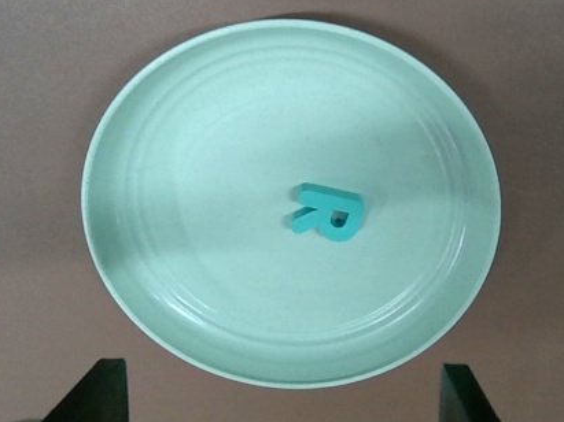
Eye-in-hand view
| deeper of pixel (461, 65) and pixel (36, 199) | pixel (36, 199) |
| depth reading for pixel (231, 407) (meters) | 0.351 |
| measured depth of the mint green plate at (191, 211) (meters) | 0.282 |
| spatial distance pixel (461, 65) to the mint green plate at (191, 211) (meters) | 0.153 |
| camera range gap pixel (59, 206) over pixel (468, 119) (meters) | 0.068 |
